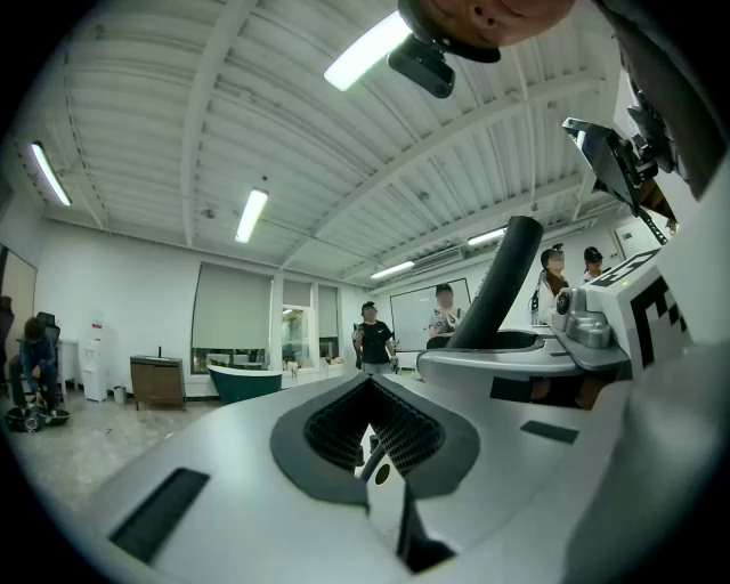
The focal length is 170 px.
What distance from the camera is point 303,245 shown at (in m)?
2.81

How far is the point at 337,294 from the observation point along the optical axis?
4.79m

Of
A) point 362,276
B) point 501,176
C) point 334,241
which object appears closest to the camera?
point 501,176

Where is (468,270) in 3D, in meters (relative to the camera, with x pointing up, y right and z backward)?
(0.470, 2.481, -3.863)

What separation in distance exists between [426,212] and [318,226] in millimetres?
1684

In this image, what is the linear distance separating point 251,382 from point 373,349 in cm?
190.9

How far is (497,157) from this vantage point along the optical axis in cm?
142.4

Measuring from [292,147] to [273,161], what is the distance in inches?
10.79

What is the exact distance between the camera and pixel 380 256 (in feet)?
12.37

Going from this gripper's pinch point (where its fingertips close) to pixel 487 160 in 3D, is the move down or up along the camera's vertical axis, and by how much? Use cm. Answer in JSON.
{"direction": "up", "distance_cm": 158.0}

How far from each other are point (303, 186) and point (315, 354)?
11.299 ft

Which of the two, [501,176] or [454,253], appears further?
[454,253]

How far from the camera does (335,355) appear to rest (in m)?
4.35

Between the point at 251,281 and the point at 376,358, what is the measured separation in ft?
9.72

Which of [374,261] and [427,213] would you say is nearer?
[427,213]

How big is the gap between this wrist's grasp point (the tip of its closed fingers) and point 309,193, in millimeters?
2336

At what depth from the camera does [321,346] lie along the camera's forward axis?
4.10 metres

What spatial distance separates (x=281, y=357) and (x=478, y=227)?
4.72 m

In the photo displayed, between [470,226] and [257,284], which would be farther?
[257,284]

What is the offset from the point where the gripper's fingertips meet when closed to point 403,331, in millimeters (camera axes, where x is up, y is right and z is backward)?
(-562, 523, -2366)

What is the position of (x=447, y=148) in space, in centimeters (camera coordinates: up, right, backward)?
(149.8, 84.9, -141.6)

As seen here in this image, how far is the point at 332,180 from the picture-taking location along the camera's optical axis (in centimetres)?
179.0

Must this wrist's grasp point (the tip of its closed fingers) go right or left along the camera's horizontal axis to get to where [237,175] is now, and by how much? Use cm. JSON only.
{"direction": "left", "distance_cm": 144.7}

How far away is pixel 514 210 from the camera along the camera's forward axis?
2151mm

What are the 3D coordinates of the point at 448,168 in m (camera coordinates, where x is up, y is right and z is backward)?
(1.439, 0.960, -1.665)

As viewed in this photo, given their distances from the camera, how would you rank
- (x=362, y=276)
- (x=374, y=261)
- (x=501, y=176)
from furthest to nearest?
1. (x=362, y=276)
2. (x=374, y=261)
3. (x=501, y=176)

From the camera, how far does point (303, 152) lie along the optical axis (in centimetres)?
137.1
